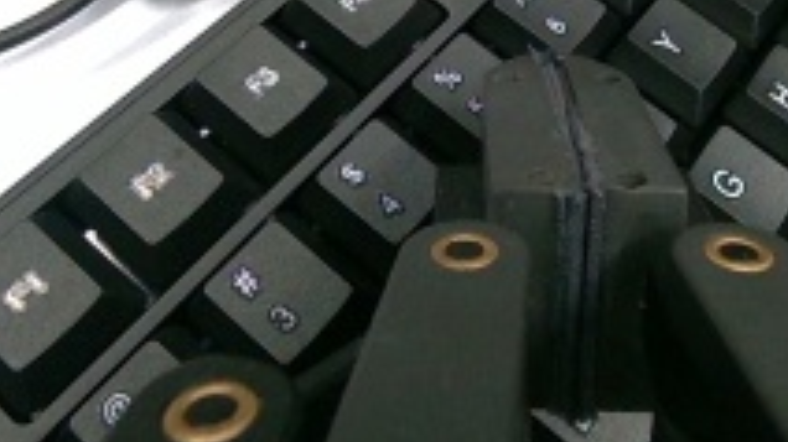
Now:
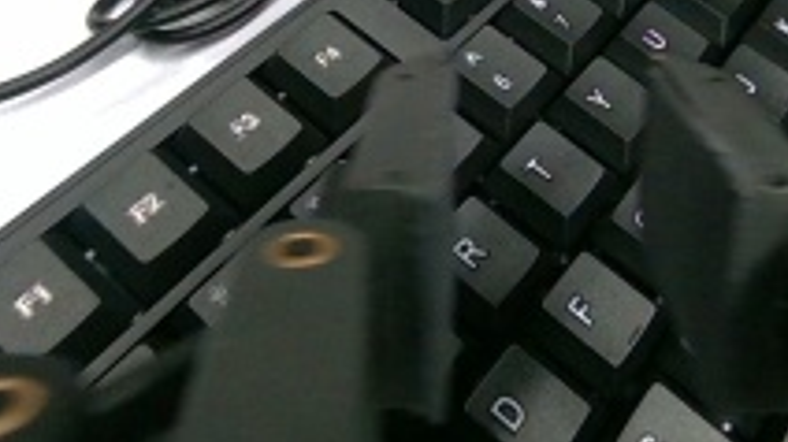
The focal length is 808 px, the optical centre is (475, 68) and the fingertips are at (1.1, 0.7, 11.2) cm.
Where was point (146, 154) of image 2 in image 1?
[150, 117]
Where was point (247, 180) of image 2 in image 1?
[266, 145]
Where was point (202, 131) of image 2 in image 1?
[213, 89]
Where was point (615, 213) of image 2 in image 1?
[692, 172]
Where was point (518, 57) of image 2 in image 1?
out of view
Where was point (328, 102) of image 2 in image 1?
[357, 51]
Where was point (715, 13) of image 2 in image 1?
out of view
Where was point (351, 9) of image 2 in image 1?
out of view
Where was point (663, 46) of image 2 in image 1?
out of view
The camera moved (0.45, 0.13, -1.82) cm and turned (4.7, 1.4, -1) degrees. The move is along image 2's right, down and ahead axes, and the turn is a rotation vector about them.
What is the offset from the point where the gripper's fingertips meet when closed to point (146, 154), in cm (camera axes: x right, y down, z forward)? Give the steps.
In image 1: (150, 117)
Lens distortion: small
Without the rotation = (150, 117) rotated by (-4.7, -1.4, 1) degrees = (123, 179)
Parallax in y = 179 − 154 = 25 px
Pixels from centre = 179 − 68 = 111 px
Depth = (focal length × move down − pixels from centre × move ahead) / parallax = (808 × 0.13 − 111 × (-1.82)) / 25 = (105.04 − (-202.02)) / 25 = 307.06 / 25 = 12.3 cm
Right of the camera = (x − centre x) × depth / focal length = (146 − 475) × 12.3 / 808 = -5.0 cm
Down from the camera = (y − centre y) × depth / focal length = (154 − 68) × 12.3 / 808 = 1.3 cm
Offset = (right, down, depth) − fingertips = (-5.0, 1.3, 12.3) − (1.1, 0.7, 11.2) = (-6.1, 0.6, 1.1) cm
Would closing now pinch that exact spot? no
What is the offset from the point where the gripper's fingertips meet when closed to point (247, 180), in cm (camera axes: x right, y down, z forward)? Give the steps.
In image 1: (266, 145)
Lens distortion: small
Without the rotation = (266, 145) rotated by (-4.7, -1.4, 1) degrees = (240, 209)
Parallax in y = 209 − 180 = 29 px
Pixels from centre = 209 − 68 = 141 px
Depth = (focal length × move down − pixels from centre × move ahead) / parallax = (808 × 0.13 − 141 × (-1.82)) / 29 = (105.04 − (-256.62)) / 29 = 361.66 / 29 = 12.5 cm
Right of the camera = (x − centre x) × depth / focal length = (247 − 475) × 12.5 / 808 = -3.5 cm
Down from the camera = (y − centre y) × depth / focal length = (180 − 68) × 12.5 / 808 = 1.7 cm
Offset = (right, down, depth) − fingertips = (-3.5, 1.7, 12.5) − (1.1, 0.7, 11.2) = (-4.6, 1.0, 1.3) cm
Would closing now pinch that exact spot? maybe
